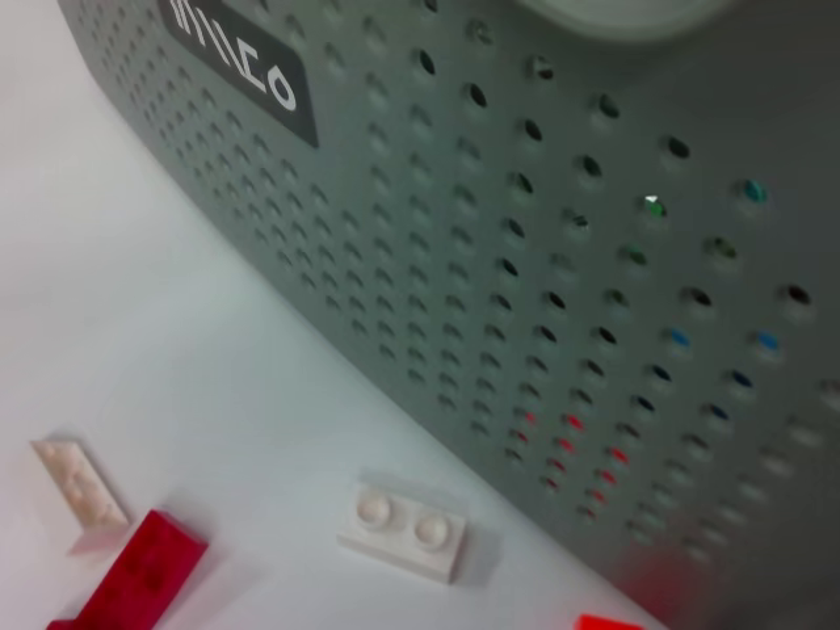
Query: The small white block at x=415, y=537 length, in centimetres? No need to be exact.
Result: 3 centimetres.
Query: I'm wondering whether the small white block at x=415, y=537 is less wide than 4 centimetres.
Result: Yes.
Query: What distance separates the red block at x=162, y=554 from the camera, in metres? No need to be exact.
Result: The depth is 0.20 metres.
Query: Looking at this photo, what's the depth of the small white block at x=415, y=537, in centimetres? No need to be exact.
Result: That's 21 centimetres.
